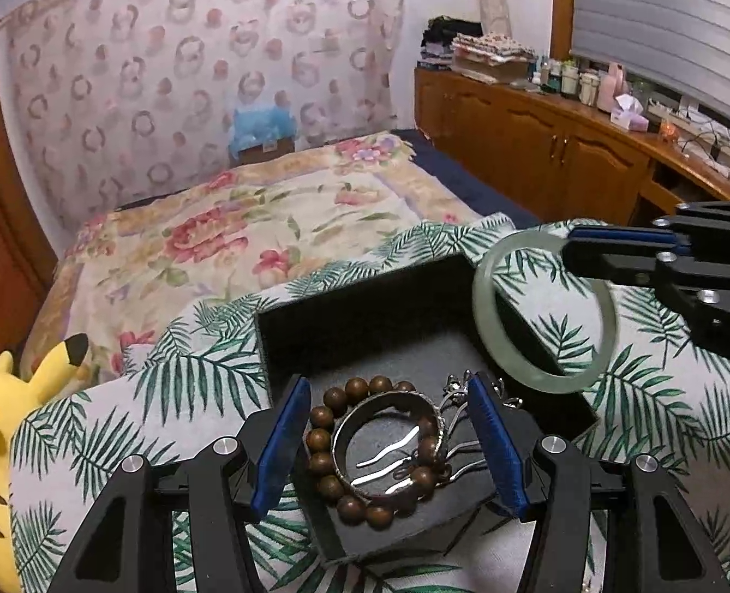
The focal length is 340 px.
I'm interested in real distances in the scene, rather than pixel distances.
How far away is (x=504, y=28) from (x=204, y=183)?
1.78 meters

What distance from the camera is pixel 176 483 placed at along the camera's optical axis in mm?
66

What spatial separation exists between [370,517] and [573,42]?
6.690ft

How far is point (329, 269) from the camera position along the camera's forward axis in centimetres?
70.4

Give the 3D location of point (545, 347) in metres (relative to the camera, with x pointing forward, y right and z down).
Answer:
(0.145, 0.087, 0.025)

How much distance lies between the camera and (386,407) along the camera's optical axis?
0.18 metres

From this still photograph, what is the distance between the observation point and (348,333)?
0.20 meters

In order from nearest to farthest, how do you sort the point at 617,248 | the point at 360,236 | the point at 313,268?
the point at 617,248 < the point at 313,268 < the point at 360,236

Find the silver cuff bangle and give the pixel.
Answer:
[387, 444]

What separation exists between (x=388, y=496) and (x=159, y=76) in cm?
196.5

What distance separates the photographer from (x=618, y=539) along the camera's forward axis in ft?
0.15

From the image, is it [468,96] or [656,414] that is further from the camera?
[468,96]

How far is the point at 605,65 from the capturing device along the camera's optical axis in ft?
3.39

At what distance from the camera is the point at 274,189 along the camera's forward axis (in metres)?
1.03

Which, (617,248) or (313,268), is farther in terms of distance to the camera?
(313,268)

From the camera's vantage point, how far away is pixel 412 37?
1599 millimetres

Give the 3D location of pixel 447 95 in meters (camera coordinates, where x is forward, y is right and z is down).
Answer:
(1.601, 0.444, -1.133)

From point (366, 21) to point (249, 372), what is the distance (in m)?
2.00

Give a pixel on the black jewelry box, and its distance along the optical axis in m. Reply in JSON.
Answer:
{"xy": [368, 317], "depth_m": 0.197}

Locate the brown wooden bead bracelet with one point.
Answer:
(335,448)
